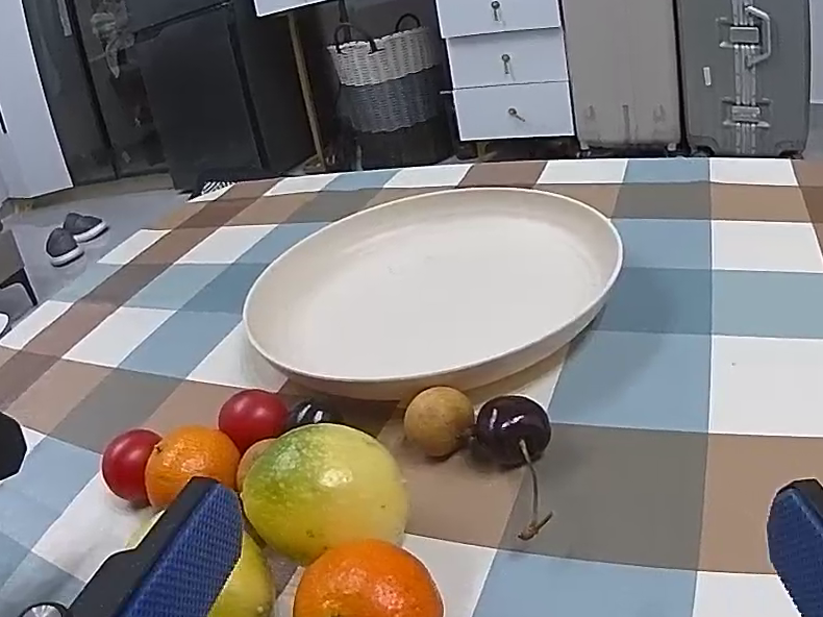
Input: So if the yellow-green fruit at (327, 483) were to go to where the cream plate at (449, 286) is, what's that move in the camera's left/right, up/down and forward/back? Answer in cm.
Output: 2.1 right, 6.3 up, 17.5 forward
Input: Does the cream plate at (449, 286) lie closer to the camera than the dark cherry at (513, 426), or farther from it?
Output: farther
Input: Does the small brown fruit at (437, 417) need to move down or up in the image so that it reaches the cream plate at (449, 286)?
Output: up
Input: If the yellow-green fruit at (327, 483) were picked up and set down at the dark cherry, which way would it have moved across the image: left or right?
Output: right
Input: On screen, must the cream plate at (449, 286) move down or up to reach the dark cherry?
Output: down
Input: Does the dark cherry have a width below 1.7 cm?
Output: No.
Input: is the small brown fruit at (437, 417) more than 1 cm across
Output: Yes.
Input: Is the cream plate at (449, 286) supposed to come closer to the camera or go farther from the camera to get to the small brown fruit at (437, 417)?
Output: closer
